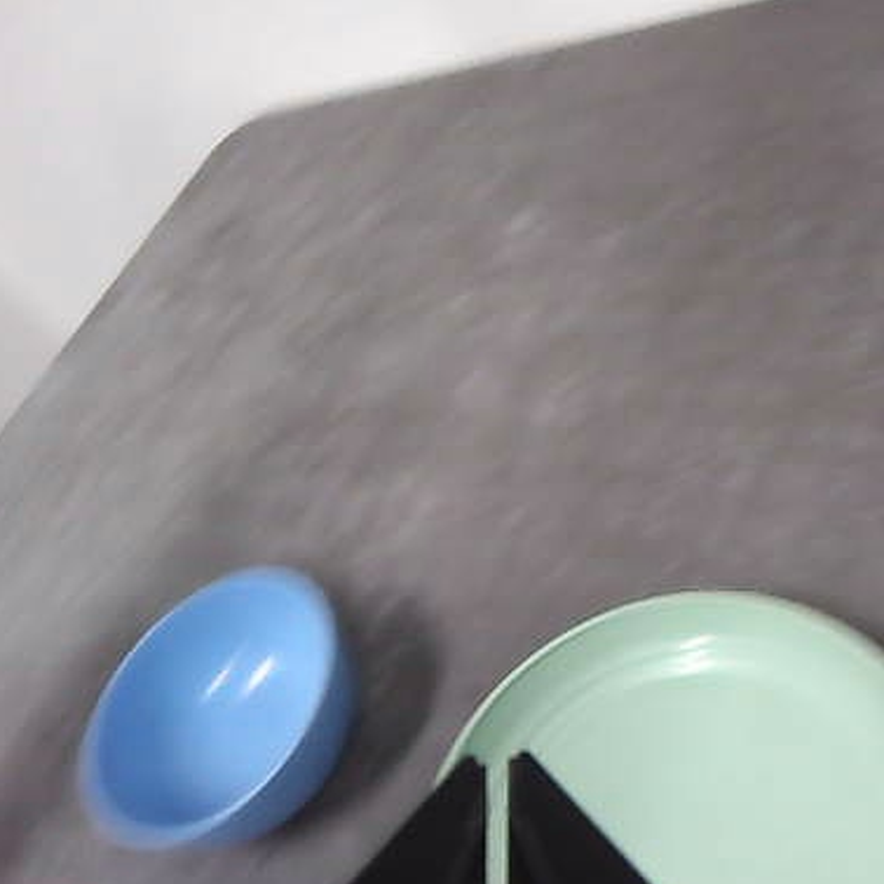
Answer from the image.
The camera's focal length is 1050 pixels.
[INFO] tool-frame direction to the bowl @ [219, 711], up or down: down
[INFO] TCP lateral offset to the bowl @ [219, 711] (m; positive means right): -0.14
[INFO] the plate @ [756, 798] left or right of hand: right
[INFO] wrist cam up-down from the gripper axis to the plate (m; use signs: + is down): 0.15
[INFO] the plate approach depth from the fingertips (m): 0.22
